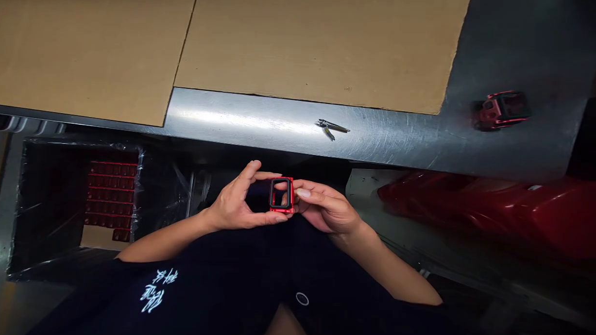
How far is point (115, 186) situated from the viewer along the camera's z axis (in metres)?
0.418

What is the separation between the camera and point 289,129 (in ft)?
0.940

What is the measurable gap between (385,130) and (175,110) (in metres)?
0.388

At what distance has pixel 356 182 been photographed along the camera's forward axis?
1227 mm

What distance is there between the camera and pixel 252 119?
0.884 feet

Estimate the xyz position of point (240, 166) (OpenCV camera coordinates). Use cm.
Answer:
(-31.6, -0.7, 81.2)

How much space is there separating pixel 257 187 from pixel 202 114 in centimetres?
20.8

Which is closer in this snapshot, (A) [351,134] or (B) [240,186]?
(B) [240,186]

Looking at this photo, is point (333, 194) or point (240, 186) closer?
point (240, 186)

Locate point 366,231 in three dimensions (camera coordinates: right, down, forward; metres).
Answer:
(0.087, 0.117, 0.254)

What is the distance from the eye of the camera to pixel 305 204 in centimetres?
27.2

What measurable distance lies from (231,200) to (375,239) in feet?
0.708

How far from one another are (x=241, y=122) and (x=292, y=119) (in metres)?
0.094

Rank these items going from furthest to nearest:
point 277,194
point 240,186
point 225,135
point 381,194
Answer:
1. point 381,194
2. point 225,135
3. point 277,194
4. point 240,186

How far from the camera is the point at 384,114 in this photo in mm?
326

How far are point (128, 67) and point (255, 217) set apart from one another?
0.423 metres

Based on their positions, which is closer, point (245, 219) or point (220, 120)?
point (245, 219)

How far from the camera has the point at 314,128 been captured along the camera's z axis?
0.978 ft

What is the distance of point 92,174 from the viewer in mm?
387

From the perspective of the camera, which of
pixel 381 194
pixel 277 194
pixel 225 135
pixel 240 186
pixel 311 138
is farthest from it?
pixel 381 194

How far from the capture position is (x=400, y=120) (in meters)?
0.334

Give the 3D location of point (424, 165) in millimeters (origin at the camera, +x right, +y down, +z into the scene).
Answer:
(212, -7, 351)

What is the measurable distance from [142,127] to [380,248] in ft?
1.573
